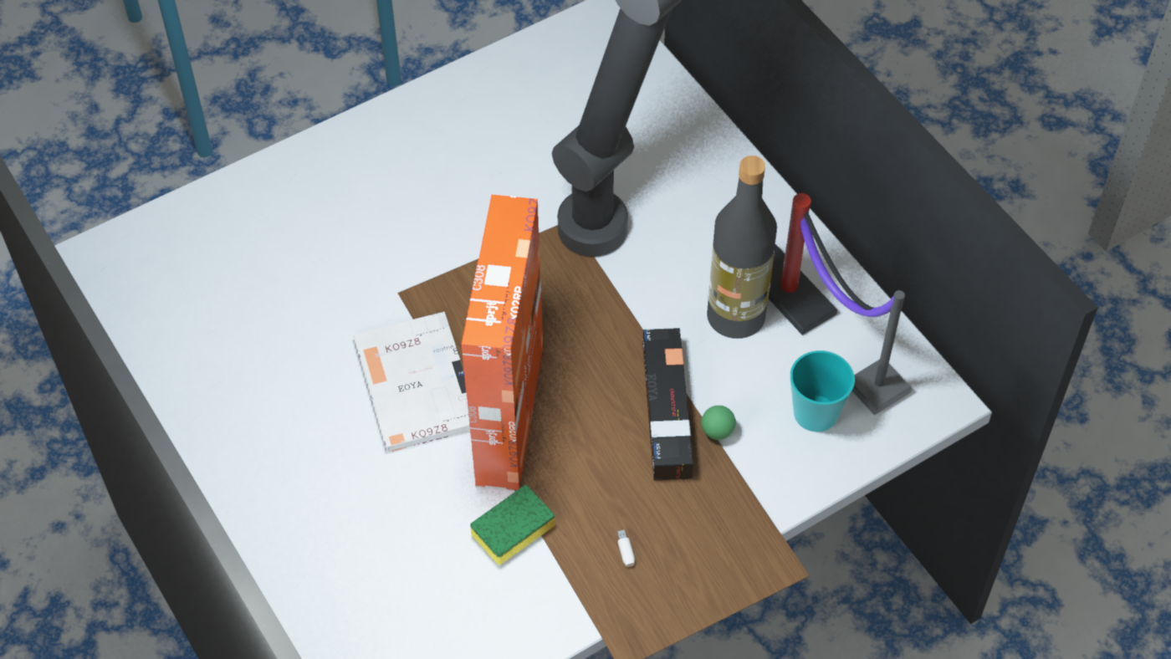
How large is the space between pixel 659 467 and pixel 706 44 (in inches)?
32.31

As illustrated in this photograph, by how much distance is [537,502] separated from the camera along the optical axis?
2.29 metres

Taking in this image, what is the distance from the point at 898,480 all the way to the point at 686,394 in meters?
0.73

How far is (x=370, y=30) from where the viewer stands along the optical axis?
370.9cm

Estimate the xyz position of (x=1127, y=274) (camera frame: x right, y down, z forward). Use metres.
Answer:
(0.951, -0.096, 3.375)

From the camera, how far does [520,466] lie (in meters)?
2.31

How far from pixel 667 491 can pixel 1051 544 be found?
3.274 ft

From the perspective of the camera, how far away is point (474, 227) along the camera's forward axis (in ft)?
8.39

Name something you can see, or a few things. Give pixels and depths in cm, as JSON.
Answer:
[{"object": "box", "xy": [503, 341], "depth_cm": 207.8}, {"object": "plug", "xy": [626, 549], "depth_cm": 226.7}]

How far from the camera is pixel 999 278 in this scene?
243.7 centimetres

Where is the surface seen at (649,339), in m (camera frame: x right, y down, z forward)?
(0.080, 0.012, 2.409)

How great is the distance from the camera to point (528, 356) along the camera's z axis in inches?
89.29

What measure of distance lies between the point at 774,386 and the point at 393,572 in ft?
1.75

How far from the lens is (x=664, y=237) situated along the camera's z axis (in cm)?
254.7

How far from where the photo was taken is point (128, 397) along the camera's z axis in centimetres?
202.3

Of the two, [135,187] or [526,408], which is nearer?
[526,408]

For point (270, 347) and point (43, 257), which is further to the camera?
point (270, 347)

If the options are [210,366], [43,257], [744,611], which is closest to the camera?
[43,257]
